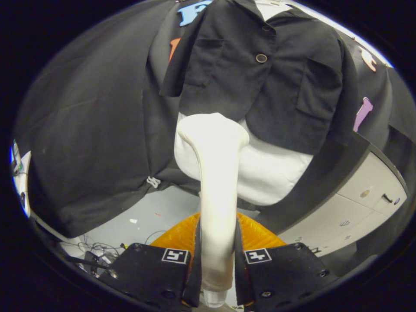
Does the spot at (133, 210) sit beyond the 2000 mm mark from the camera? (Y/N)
N
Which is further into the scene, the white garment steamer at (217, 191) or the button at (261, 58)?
The button.
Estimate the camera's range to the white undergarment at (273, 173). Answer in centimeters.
It's roughly 27.2 cm from the lens.
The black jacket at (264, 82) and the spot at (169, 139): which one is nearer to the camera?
Looks like the black jacket at (264, 82).
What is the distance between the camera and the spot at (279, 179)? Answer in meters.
About 0.272 m.
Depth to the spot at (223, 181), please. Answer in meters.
Around 0.128 m.
